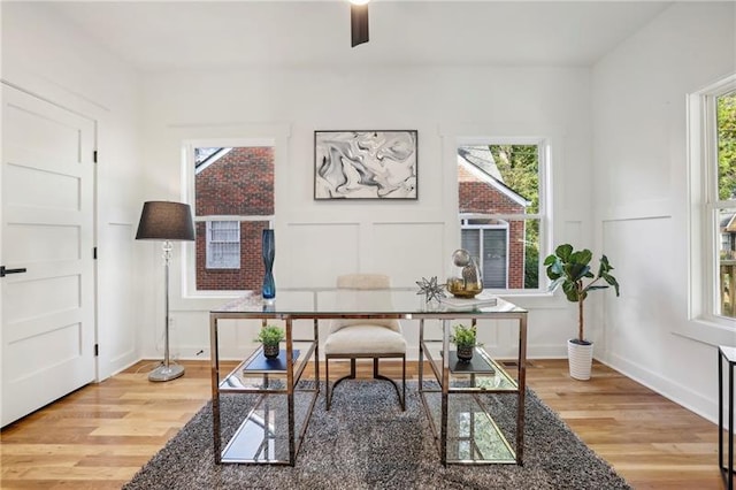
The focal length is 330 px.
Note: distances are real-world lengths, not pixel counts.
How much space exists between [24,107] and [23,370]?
1.73 m

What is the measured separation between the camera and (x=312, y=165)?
10.5 feet

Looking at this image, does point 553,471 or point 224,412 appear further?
point 224,412

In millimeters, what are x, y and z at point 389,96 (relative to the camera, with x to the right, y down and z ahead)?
(202, -1417, 3176)

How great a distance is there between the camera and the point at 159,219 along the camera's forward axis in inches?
105

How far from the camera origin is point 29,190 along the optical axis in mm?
2234

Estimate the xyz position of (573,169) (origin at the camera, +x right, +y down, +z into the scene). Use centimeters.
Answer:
(198, -73, 322)

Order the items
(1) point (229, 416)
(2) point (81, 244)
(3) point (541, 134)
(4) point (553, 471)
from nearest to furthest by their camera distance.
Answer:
(4) point (553, 471), (1) point (229, 416), (2) point (81, 244), (3) point (541, 134)

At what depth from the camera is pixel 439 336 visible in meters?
3.22

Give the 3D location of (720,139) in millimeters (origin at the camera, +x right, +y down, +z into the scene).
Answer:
(2360, -704, 2234)

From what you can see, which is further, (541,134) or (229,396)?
(541,134)

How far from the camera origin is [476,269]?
1863mm

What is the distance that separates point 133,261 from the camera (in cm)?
318

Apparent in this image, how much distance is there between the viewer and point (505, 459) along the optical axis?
1.73 meters

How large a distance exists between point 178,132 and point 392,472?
132 inches

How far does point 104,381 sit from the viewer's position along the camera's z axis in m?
2.76

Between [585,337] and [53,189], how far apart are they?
462 cm

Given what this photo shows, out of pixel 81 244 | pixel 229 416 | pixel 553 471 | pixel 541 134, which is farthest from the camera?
pixel 541 134

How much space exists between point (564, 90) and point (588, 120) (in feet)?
1.22

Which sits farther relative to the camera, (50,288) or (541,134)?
(541,134)

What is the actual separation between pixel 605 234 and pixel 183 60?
4167 mm

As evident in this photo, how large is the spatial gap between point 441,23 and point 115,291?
3.51 meters

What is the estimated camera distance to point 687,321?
2.30 m
